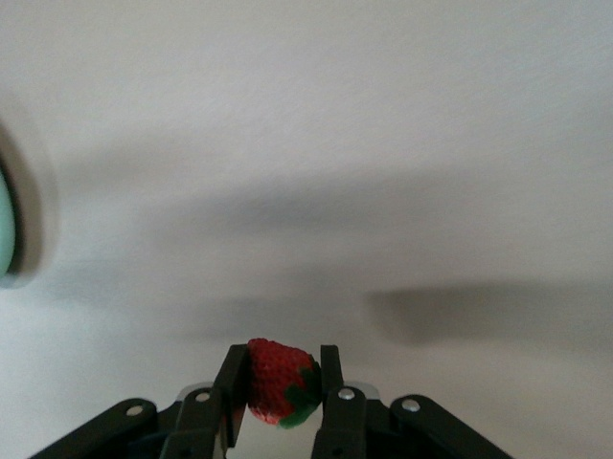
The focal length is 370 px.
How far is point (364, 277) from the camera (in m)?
0.208
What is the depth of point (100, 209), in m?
0.285
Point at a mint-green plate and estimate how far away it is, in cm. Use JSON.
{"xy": [7, 215], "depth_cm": 30.5}
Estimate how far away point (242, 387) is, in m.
0.144
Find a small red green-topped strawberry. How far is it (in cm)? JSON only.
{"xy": [285, 373], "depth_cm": 14.0}
